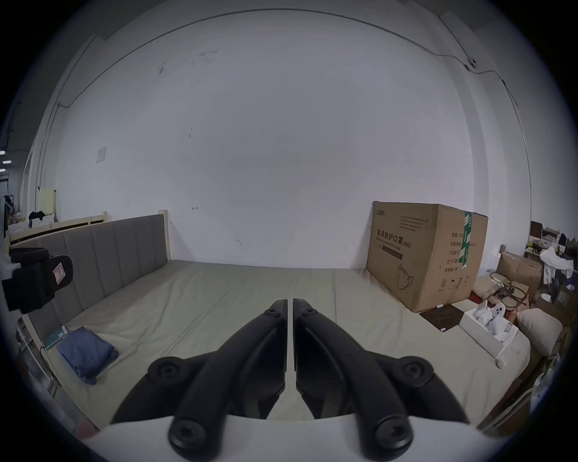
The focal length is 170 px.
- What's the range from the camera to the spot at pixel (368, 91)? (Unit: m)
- 0.927m
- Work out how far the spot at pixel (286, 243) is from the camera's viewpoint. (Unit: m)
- 1.134m
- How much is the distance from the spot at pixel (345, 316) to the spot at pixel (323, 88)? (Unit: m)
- 1.411m
